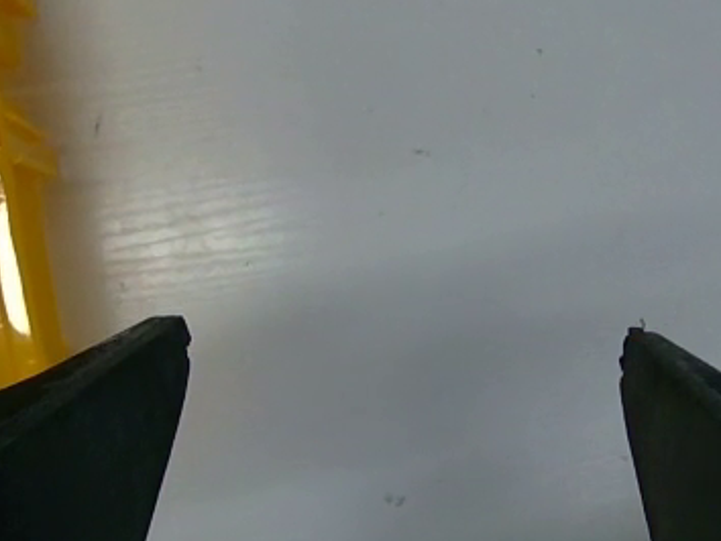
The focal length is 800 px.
What distance is the white table seen at <451, 62> from the camera at? Use a full sentence.
The z-distance from the camera to the white table seen at <451, 62> is 37.4 cm.

Distance of pixel <326, 200> from camera < 49 cm? Answer yes or no.
yes

what is distance of pixel <502, 505> to the camera
Use a full sentence.
Pixel <502, 505> appears at a camera distance of 37.5 cm.

Give the depth of pixel <62, 55> relative to the camera. Use a full sentence.
The depth of pixel <62, 55> is 35.3 cm.

